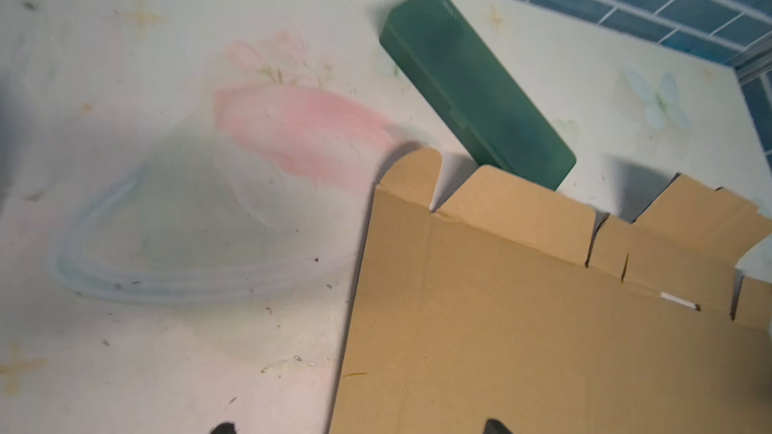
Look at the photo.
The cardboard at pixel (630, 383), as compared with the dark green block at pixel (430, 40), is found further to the right in the image.
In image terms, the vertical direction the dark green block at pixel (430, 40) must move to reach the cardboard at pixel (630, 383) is down.
